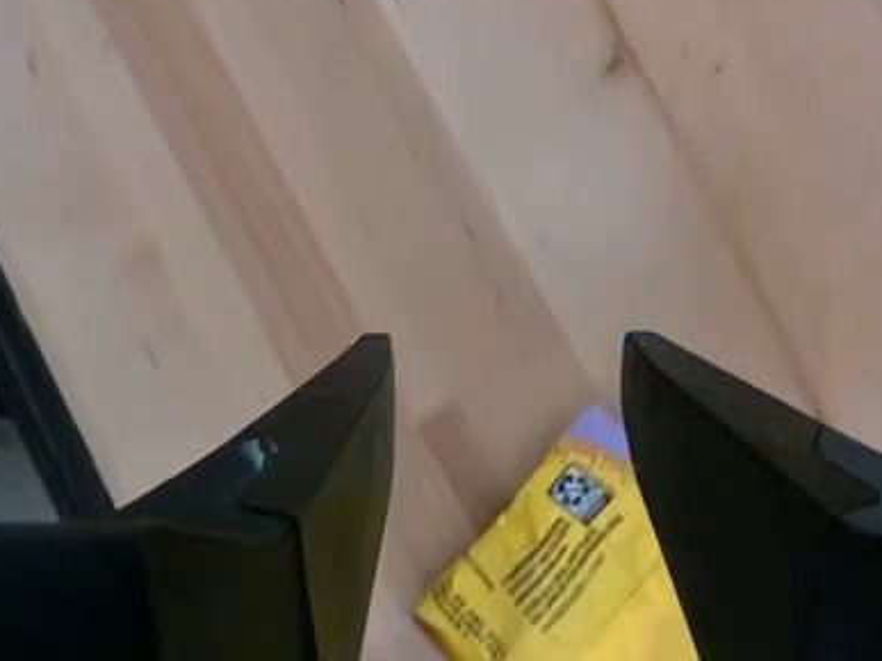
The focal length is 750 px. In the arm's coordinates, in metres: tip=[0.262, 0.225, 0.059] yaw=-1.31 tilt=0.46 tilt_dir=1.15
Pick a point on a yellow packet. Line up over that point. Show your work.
Yellow packet: pixel (554, 591)
Spot straight below the gripper: (606, 308)
Error right in the image ≈ -0.008 m
Error up in the image ≈ -0.062 m
Image right, in the arm's axes = (cos(yaw), sin(yaw)) = (cos(-1.31), sin(-1.31)) = (0.258, -0.966)
Image up, in the arm's axes = (-sin(yaw), cos(yaw)) = (0.966, 0.258)
Move = error right · image right + error up · image up = -0.008 · (0.258, -0.966) + (-0.062) · (0.966, 0.258) = (-0.062, -0.008) m
Target = tip + move = (0.262, 0.225) + (-0.062, -0.008) = (0.200, 0.217) m
Length of the move = √((-0.062)² + (-0.008)²) = 0.063 m
Already lined up (within 0.02 m)? 0.063 ≥ 0.02, so no
